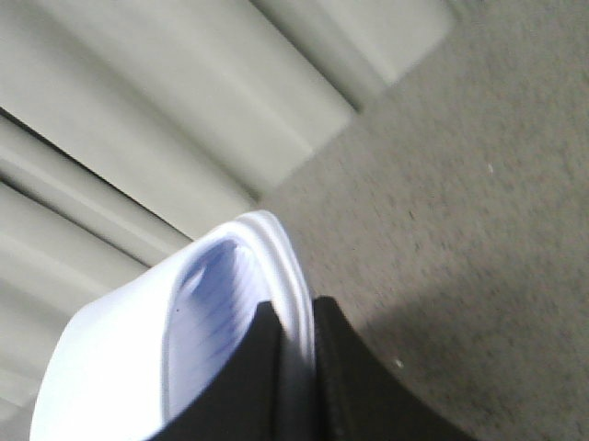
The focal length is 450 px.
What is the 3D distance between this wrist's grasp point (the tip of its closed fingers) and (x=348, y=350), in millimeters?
33

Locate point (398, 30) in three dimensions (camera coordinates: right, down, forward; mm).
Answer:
(105, -188, 472)

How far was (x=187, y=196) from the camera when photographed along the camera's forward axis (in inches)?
21.58

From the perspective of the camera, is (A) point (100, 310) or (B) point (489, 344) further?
(B) point (489, 344)

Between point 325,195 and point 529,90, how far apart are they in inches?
8.00

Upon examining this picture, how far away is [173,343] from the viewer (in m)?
0.165

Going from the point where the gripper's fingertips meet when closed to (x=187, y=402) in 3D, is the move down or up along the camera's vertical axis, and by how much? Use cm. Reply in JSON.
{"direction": "down", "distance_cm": 3.1}

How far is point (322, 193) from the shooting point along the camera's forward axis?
470 millimetres

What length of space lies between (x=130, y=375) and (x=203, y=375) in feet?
0.079

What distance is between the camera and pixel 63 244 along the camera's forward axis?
0.573 metres

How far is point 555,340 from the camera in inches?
8.96

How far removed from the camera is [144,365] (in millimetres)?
144

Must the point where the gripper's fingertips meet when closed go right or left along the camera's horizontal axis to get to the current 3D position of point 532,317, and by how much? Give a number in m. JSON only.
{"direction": "right", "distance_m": 0.124}

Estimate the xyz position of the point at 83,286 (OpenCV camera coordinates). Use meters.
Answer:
(-0.292, 0.103, 0.618)

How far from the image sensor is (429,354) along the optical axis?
27.2cm

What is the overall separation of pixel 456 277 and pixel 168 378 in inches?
8.08

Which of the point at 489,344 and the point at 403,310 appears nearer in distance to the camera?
the point at 489,344

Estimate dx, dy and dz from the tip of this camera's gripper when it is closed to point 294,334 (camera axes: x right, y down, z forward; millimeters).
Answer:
(-2, -6, -22)

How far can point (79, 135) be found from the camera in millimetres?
490

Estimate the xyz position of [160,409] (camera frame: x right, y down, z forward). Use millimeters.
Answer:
(-39, 57, 130)

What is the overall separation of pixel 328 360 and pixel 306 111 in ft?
1.459

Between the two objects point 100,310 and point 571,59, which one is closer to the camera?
point 100,310

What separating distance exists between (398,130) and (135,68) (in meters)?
0.290

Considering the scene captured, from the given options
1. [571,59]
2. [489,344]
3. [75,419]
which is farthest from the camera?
[571,59]

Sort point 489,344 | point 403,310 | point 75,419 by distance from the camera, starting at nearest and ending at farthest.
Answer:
point 75,419, point 489,344, point 403,310

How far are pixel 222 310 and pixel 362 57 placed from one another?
39.5 cm

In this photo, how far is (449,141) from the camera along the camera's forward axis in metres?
0.378
